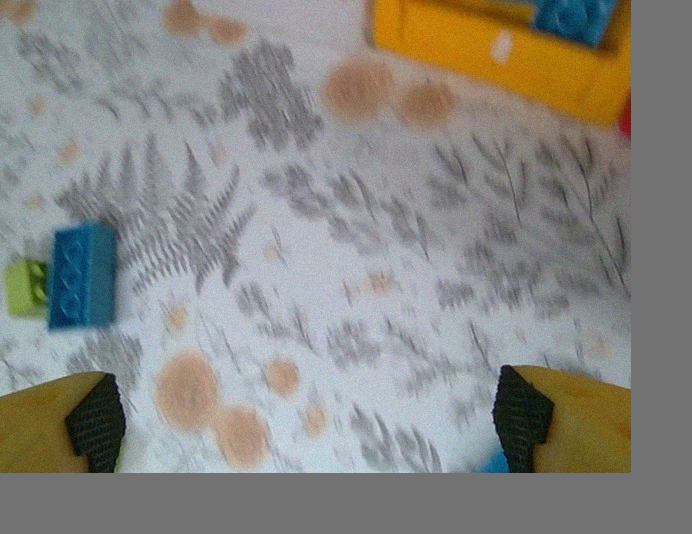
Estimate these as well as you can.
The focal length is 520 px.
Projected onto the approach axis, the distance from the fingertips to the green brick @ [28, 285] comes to 18.7 centimeters.
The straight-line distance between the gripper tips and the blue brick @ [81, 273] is 25.1 centimeters.
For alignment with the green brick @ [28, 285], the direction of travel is left.
